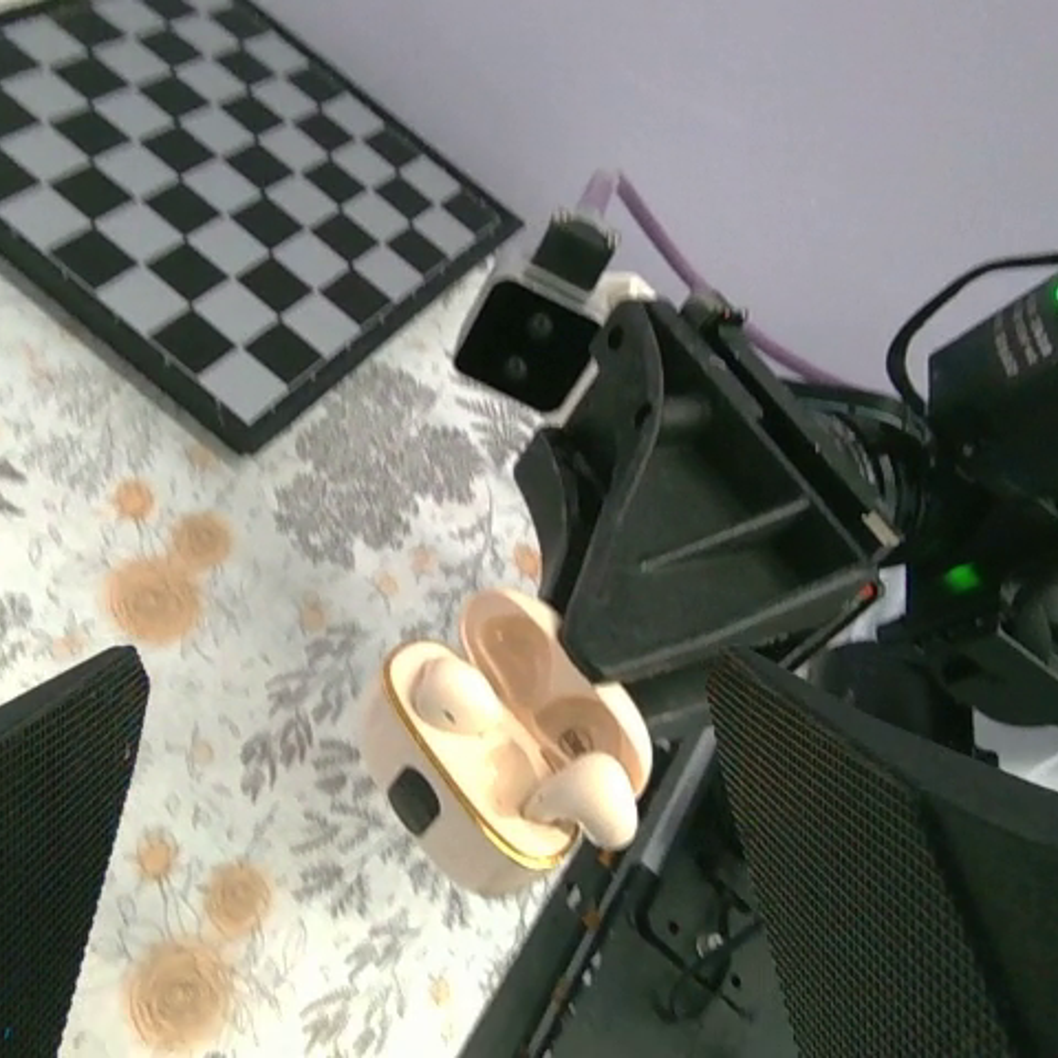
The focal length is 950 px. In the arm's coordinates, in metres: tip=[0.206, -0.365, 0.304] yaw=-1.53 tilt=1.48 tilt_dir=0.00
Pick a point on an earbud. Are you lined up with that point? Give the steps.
Earbud: pixel (587, 794)
Going straight down, the gripper lands at: (143, 972)
Offset right in the image ≈ 0.044 m
Offset up in the image ≈ -0.007 m (as if seen from straight overhead; perspective puts the point's pixel above the landing spot)
Image right, in the arm's axes = (cos(yaw), sin(yaw)) = (cos(-1.53), sin(-1.53)) = (0.041, -0.999)
Image up, in the arm's axes = (-sin(yaw), cos(yaw)) = (0.999, 0.041)
Move = offset right * image right + offset up * image up = 0.044 * (0.041, -0.999) + (-0.007) * (0.999, 0.041) = (-0.005, -0.044) m
New position = tip + move = (0.206, -0.365) + (-0.005, -0.044) = (0.201, -0.409) m
Distance to move = sqrt((-0.005)^2 + (-0.044)^2) = 0.044 m
Lined up (within 0.02 m)? 0.044 >= 0.02, so no
